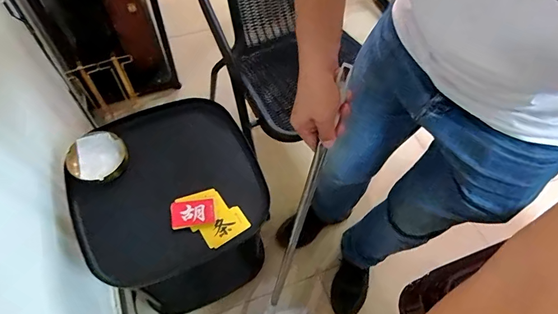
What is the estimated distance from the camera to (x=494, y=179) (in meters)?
0.58

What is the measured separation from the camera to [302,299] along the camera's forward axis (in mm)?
1152

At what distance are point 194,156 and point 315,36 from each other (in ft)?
1.48

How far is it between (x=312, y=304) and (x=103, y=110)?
1066 millimetres

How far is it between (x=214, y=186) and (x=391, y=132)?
1.280ft

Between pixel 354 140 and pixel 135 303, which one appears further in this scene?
pixel 135 303

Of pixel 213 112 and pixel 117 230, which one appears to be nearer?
pixel 117 230

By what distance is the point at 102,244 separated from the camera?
0.69 m

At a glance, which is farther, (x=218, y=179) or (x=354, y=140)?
(x=218, y=179)

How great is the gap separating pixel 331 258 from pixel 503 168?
2.465 feet

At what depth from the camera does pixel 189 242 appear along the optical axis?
736 mm

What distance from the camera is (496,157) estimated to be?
558 mm

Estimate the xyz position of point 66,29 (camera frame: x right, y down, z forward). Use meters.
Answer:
(-0.709, -0.424, 1.213)

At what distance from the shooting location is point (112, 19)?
53.28 inches

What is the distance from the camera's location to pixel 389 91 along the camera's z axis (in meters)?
0.62

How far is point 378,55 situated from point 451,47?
219mm

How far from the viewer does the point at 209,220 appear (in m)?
0.76

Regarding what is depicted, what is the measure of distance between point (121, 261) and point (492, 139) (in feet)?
2.23

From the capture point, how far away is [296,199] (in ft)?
4.21

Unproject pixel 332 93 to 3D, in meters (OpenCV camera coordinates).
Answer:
(0.073, -0.086, 0.492)

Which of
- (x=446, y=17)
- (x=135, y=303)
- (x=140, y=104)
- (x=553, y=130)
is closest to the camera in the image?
(x=446, y=17)

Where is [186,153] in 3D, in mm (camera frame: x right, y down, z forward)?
(-210, -8, 822)

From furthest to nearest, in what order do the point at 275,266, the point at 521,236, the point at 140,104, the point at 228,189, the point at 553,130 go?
the point at 140,104 > the point at 275,266 > the point at 228,189 > the point at 553,130 > the point at 521,236
